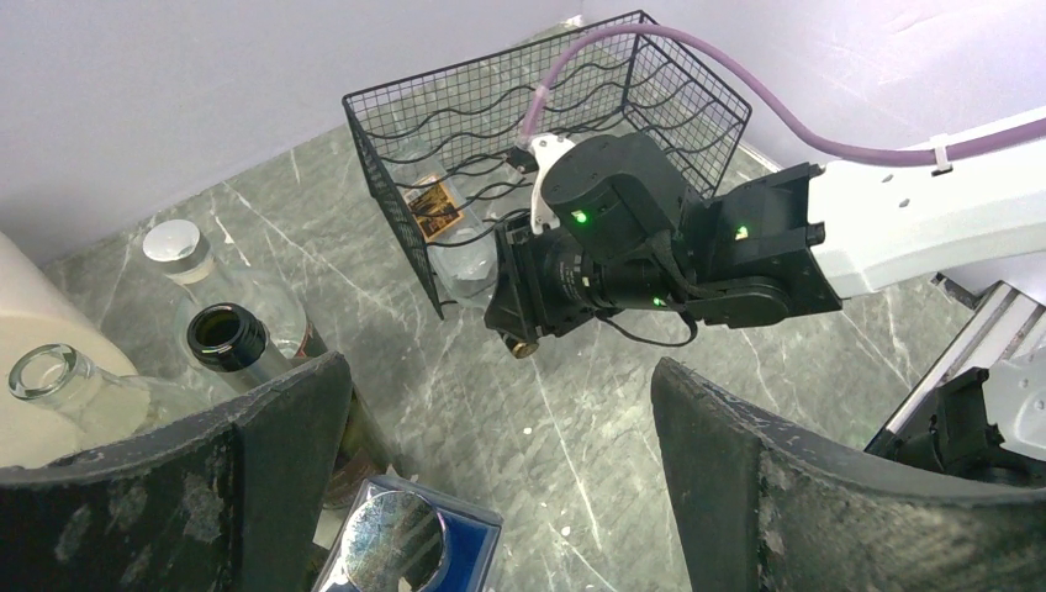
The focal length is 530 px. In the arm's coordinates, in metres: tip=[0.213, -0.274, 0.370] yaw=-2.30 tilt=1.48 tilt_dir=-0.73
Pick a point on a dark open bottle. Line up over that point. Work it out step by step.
Dark open bottle: pixel (227, 337)
Going straight down, the gripper lands at: (491, 555)
Offset right in the picture ≈ -0.121 m
Offset up in the picture ≈ 0.046 m
Picture right, in the arm's axes = (cos(yaw), sin(yaw)) = (cos(-2.30), sin(-2.30)) = (-0.666, -0.746)
Picture up, in the arm's axes = (-sin(yaw), cos(yaw)) = (0.746, -0.666)
Move = offset right * picture right + offset up * picture up = -0.121 * (-0.666, -0.746) + 0.046 * (0.746, -0.666) = (0.115, 0.060) m
New position = tip + move = (0.213, -0.274) + (0.115, 0.060) = (0.328, -0.214) m
Distance to move = sqrt(0.115^2 + 0.060^2) = 0.130 m
Lined up already (within 0.02 m)? 0.130 >= 0.02, so no
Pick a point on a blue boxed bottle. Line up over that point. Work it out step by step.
Blue boxed bottle: pixel (396, 543)
Going straight down, the gripper lands at: (491, 555)
Offset right in the picture ≈ -0.031 m
Offset up in the picture ≈ -0.039 m (measured in the arm's xy plane; from this camera angle, the point appears above the landing spot)
Picture right, in the arm's axes = (cos(yaw), sin(yaw)) = (cos(-2.30), sin(-2.30)) = (-0.666, -0.746)
Picture up, in the arm's axes = (-sin(yaw), cos(yaw)) = (0.746, -0.666)
Move = offset right * picture right + offset up * picture up = -0.031 * (-0.666, -0.746) + (-0.039) * (0.746, -0.666) = (-0.008, 0.049) m
New position = tip + move = (0.213, -0.274) + (-0.008, 0.049) = (0.205, -0.225) m
Distance to move = sqrt((-0.008)^2 + 0.049^2) = 0.050 m
Lined up already (within 0.02 m)? 0.050 >= 0.02, so no
